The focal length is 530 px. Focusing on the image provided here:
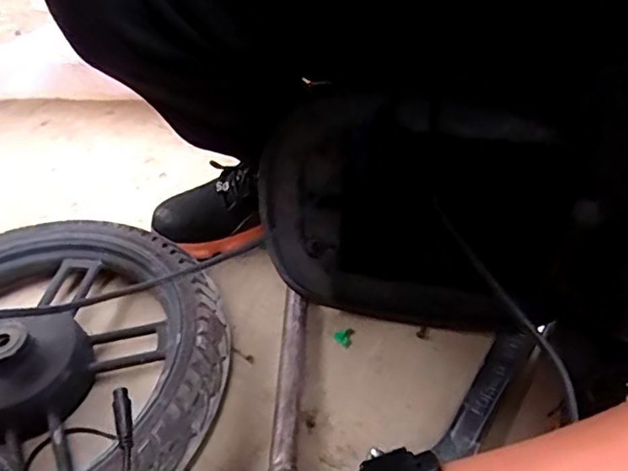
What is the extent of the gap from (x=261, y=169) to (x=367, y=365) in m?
0.219

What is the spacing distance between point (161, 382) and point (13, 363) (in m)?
0.141

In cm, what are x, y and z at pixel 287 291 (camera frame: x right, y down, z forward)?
(-2.9, 6.1, 58.4)

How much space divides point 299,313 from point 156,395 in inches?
6.50

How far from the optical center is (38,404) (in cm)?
47.0

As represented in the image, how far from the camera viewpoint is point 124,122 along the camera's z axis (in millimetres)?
925

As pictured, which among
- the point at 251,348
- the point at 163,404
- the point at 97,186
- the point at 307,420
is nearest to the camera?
the point at 163,404

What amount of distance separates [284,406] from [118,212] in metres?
0.406

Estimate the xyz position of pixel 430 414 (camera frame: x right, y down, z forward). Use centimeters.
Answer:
(10.6, 16.3, 48.5)

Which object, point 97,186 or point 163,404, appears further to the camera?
point 97,186

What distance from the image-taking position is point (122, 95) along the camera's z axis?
97.0 centimetres

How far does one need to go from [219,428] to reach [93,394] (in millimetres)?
140

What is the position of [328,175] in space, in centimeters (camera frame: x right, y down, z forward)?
(1.4, -5.6, 49.7)

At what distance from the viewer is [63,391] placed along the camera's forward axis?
0.485 meters

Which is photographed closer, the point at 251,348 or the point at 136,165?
the point at 251,348

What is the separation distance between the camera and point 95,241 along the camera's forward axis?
61.5 cm

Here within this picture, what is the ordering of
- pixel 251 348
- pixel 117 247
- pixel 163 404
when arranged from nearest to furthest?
pixel 163 404 < pixel 251 348 < pixel 117 247

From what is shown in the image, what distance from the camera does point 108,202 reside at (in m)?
0.755

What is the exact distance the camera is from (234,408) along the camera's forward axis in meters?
0.505

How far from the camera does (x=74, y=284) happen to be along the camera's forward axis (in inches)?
25.07

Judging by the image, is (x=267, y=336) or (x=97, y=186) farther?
(x=97, y=186)

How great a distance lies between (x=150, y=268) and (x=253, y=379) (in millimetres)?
169

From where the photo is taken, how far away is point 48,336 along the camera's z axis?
0.502 m
